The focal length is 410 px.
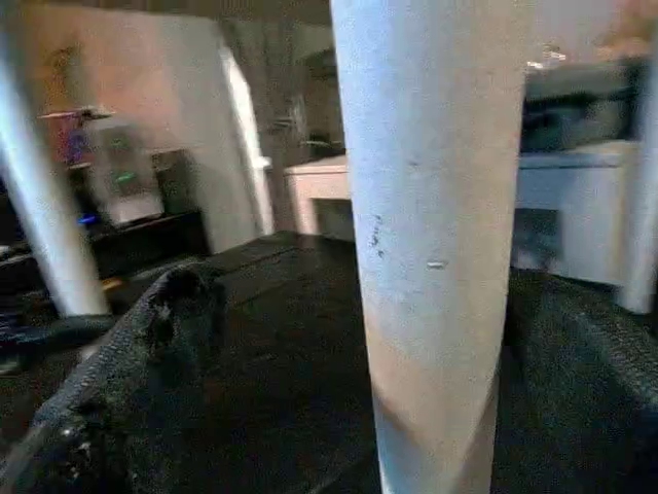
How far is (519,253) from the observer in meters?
0.780

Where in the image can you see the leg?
(432, 205)
